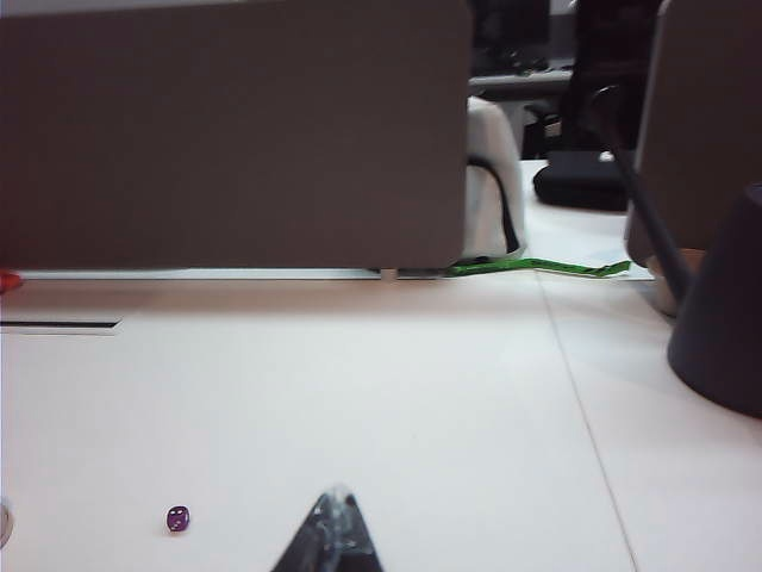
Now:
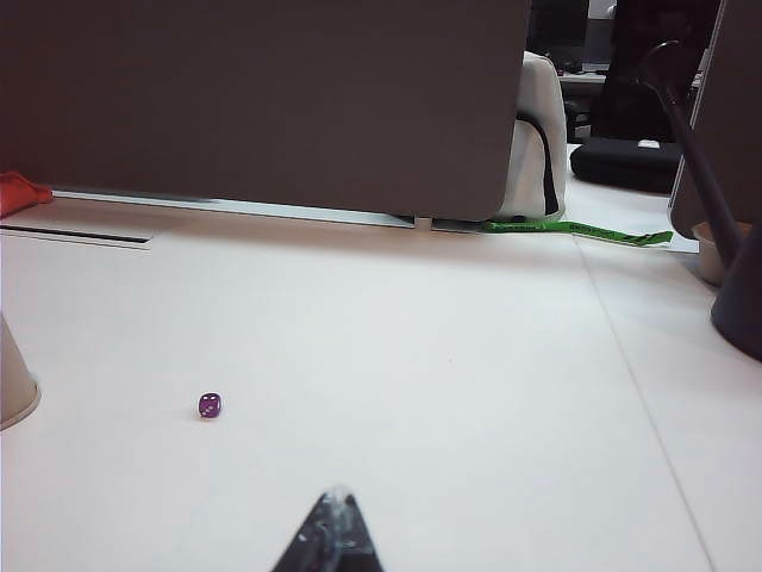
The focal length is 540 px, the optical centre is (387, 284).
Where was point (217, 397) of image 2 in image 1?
[184, 510]
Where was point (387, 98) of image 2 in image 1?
[339, 161]
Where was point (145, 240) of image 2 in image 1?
[114, 323]
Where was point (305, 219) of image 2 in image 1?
[273, 280]
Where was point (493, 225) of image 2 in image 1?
[457, 269]
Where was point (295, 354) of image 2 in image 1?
[263, 444]
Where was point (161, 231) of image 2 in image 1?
[131, 310]
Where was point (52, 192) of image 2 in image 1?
[22, 275]
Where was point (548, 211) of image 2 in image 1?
[509, 249]
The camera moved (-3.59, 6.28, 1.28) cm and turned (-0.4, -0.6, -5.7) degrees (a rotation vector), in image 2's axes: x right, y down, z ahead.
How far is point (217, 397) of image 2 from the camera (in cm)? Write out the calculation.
Match in image 1: (184, 510)
Lens distortion: small
Without the rotation = (184, 510) rotated by (0.4, 0.6, 5.7) degrees = (170, 484)
Shift in y = 484 - 397 = 87 px
Pixels from centre = 484 - 284 = 200 px
Depth = (focal length * move down - pixels from centre * move ahead) / shift = (540 * 6.28 - 200 * 1.28) / 87 = (3391.2 - 256) / 87 = 3135.2 / 87 = 36.0 cm
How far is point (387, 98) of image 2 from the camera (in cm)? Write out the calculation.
Match in image 1: (339, 161)
Lens distortion: small
Without the rotation = (339, 161) rotated by (0.4, 0.6, 5.7) degrees = (357, 153)
Shift in y = 153 - 98 = 55 px
Pixels from centre = 153 - 284 = -131 px
Depth = (focal length * move down - pixels from centre * move ahead) / shift = (540 * 6.28 - (-131) * 1.28) / 55 = (3391.2 - (-167.68)) / 55 = 3558.88 / 55 = 64.7 cm
